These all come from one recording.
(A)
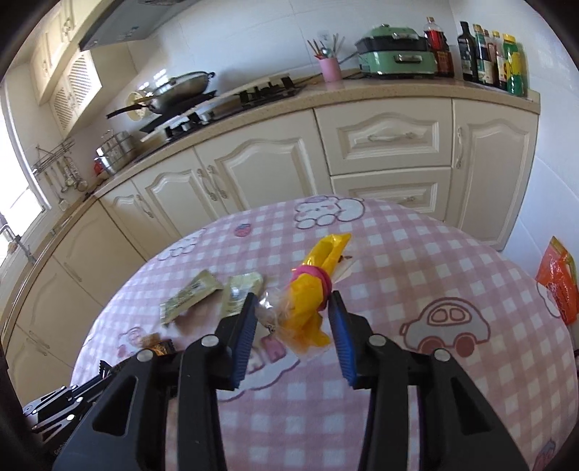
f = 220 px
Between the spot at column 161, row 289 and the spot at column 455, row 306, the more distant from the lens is the spot at column 161, row 289.
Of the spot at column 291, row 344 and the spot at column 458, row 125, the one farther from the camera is the spot at column 458, row 125.
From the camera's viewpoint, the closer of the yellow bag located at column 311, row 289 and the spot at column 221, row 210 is the yellow bag located at column 311, row 289.
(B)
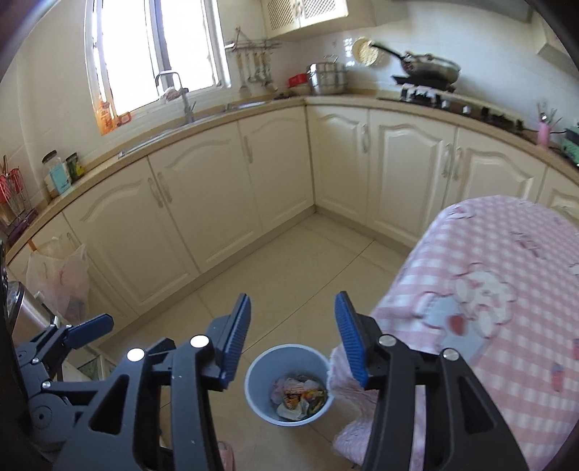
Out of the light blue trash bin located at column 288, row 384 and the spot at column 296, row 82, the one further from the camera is the spot at column 296, row 82.
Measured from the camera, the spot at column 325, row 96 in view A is 480 mm away.
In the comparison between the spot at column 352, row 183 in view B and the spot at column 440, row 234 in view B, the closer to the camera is the spot at column 440, row 234 in view B.
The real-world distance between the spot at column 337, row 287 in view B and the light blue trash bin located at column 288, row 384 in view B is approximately 523 mm.
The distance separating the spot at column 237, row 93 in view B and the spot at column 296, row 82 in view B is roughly 463 mm.
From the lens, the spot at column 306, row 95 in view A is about 501 mm away.
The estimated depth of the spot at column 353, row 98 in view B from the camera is 838 mm.
